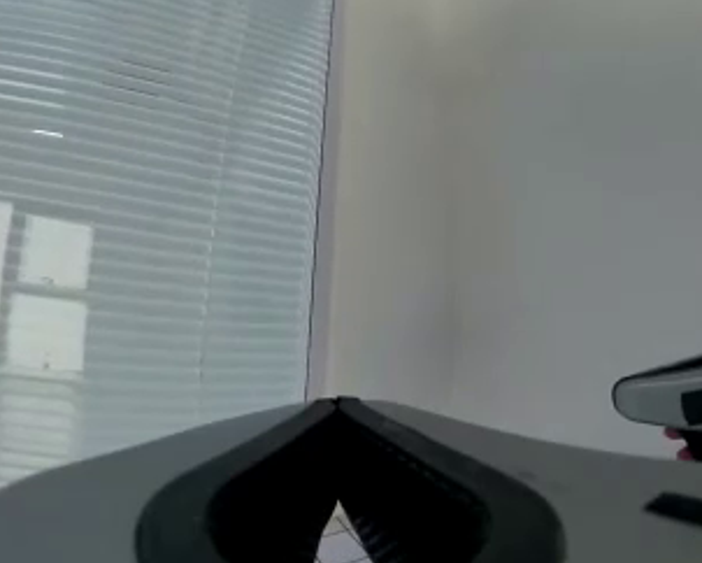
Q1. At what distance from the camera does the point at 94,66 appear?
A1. 14.1 in

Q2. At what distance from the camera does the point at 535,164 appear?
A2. 21.6 in

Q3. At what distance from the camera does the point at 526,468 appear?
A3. 2.7 in

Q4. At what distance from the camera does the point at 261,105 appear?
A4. 19.4 in

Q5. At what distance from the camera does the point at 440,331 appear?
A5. 25.8 in

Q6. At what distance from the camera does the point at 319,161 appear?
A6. 21.3 in

